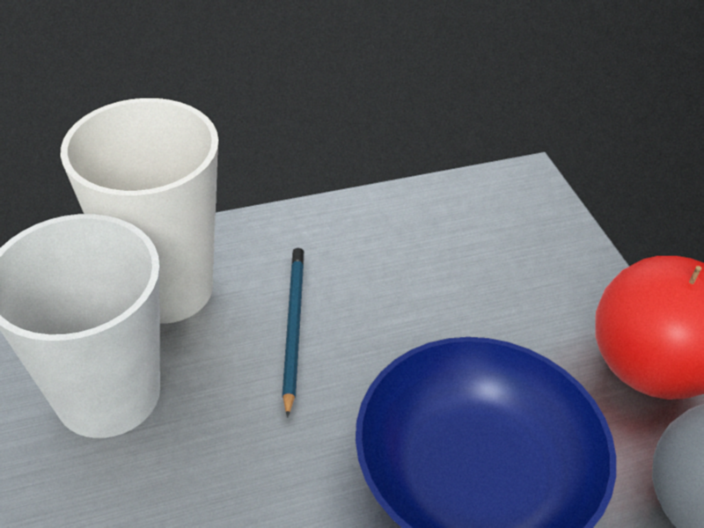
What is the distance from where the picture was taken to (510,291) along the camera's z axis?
1.611 feet

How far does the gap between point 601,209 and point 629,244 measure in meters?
0.12

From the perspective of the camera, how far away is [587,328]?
1.555ft

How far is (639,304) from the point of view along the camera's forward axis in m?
0.41

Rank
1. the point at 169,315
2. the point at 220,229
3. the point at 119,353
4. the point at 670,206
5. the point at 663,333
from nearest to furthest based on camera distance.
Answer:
the point at 119,353 → the point at 663,333 → the point at 169,315 → the point at 220,229 → the point at 670,206

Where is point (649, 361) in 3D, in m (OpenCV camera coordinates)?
(0.144, 0.047, 0.405)

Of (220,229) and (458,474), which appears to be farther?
(220,229)

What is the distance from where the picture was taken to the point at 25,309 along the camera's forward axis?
0.39m

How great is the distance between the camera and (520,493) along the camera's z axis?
0.40m

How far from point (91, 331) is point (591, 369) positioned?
0.861ft

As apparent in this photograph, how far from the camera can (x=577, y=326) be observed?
1.557 ft

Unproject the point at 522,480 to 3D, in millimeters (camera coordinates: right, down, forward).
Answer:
(82, 103, 402)

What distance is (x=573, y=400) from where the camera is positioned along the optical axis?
410mm

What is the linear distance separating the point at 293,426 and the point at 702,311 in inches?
8.11

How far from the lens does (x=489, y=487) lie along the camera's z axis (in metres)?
0.40

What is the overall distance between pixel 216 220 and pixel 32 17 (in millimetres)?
2168

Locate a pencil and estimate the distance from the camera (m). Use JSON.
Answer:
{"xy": [293, 330], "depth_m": 0.456}

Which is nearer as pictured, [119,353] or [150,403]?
[119,353]
